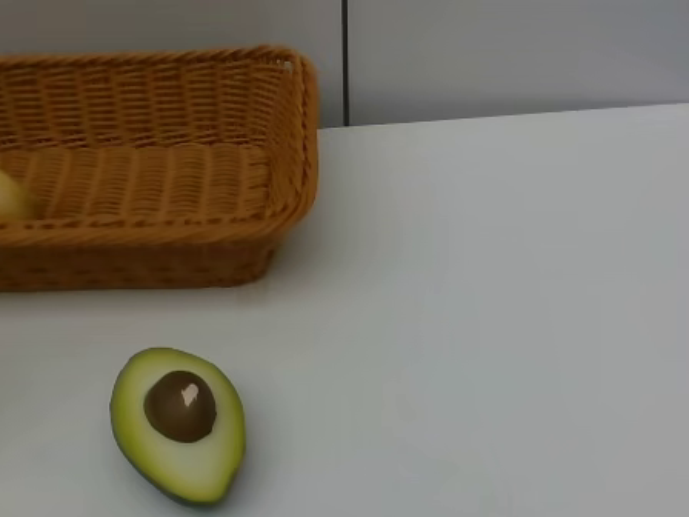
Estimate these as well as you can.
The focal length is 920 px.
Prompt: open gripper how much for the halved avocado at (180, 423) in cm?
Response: 7.2 cm

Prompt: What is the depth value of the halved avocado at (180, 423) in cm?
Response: 44.0 cm

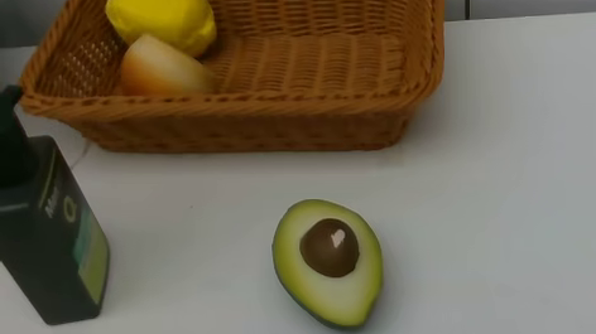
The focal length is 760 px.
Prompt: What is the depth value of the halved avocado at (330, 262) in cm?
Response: 44.1 cm

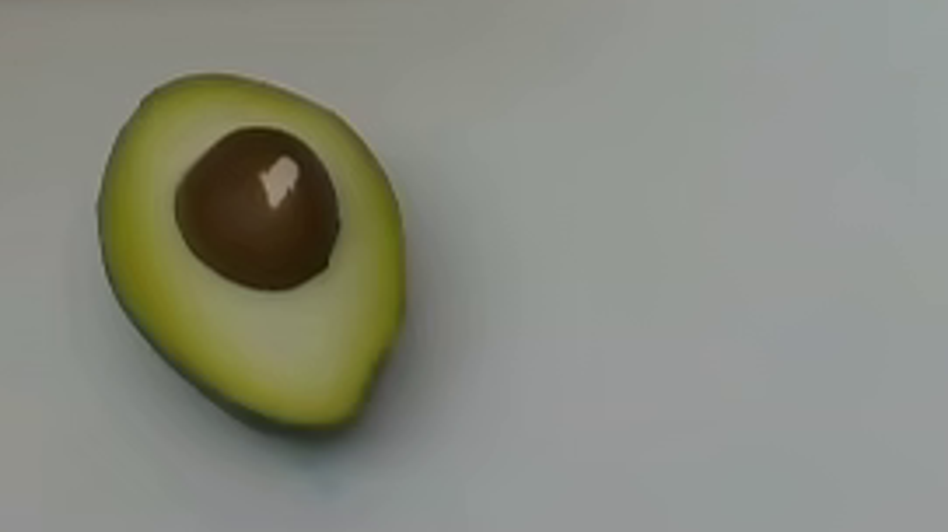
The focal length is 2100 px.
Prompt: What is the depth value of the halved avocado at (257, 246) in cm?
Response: 44.0 cm

